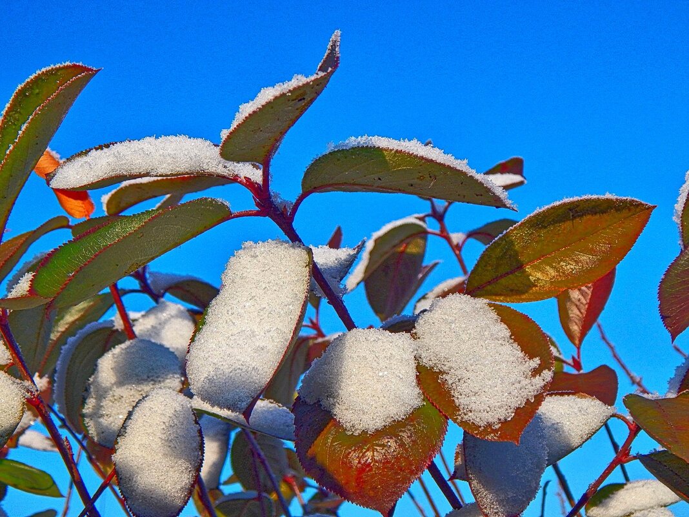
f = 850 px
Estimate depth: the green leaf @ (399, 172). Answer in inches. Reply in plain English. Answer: The distance between the lens and the green leaf @ (399, 172) is 10.3 inches.
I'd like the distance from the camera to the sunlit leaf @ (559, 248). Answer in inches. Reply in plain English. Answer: The distance from the camera to the sunlit leaf @ (559, 248) comes out to 11.2 inches.
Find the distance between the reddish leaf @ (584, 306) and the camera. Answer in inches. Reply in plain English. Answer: The reddish leaf @ (584, 306) has a depth from the camera of 15.8 inches.
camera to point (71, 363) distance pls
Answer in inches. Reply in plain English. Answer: Measured from the camera, point (71, 363) is 15.6 inches away.
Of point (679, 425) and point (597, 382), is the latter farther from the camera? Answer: Yes.
